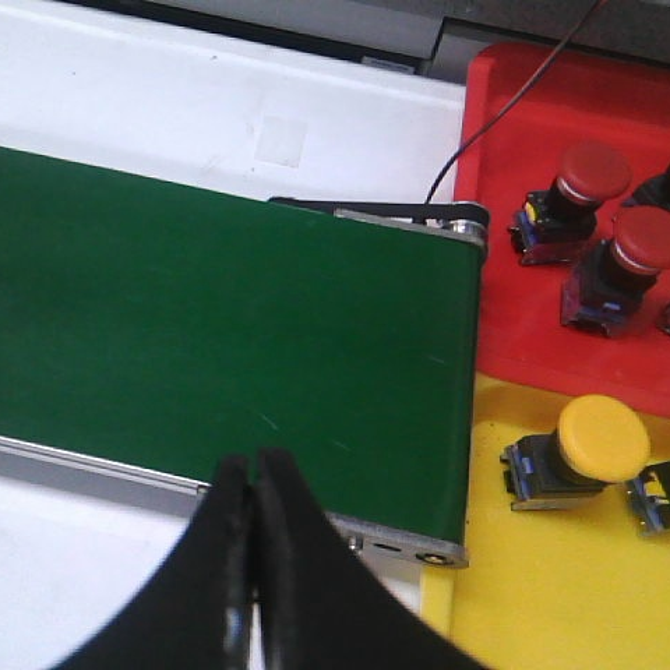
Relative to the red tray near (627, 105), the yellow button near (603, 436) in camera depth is closer.
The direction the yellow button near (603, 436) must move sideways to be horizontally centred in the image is left.
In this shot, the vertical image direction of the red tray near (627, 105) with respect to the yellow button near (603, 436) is up.
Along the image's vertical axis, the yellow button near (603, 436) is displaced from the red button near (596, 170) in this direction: down.
